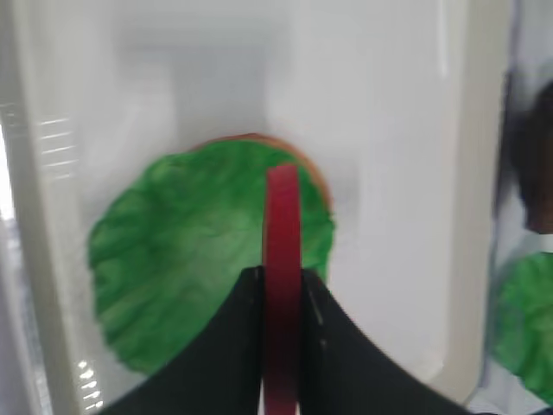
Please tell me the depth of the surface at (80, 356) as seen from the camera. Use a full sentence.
The range from the camera to the surface at (80, 356) is 212 millimeters.
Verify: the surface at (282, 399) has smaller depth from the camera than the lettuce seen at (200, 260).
yes
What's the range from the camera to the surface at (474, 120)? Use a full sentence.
The surface at (474, 120) sits 251 millimeters from the camera.
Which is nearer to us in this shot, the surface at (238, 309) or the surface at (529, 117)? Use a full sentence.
In the comparison between the surface at (238, 309) and the surface at (529, 117), the closer to the camera is the surface at (238, 309).
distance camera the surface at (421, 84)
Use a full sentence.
The picture puts the surface at (421, 84) at a depth of 242 millimeters.
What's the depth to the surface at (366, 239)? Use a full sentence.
The surface at (366, 239) sits 252 millimeters from the camera.
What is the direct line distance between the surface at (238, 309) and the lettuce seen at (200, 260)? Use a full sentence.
A straight line from the surface at (238, 309) to the lettuce seen at (200, 260) would be 116 millimeters long.
